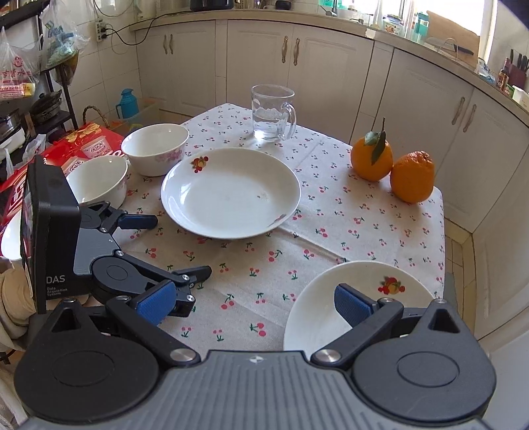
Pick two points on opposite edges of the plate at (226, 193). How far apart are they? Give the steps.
Actual span ~ 17.8 cm
Edge pixels: (161, 193), (300, 193)
Apparent span = 300 - 161 = 139 px
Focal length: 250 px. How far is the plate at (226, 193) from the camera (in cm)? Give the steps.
Distance from the camera = focal length * actual span / apparent span = 250 * 17.8 / 139 = 32.0 cm
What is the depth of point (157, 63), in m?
1.355
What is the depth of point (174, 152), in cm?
33.3
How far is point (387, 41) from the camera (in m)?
0.662
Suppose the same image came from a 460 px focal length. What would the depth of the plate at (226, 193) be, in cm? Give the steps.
Distance from the camera = focal length * actual span / apparent span = 460 * 17.8 / 139 = 58.9 cm
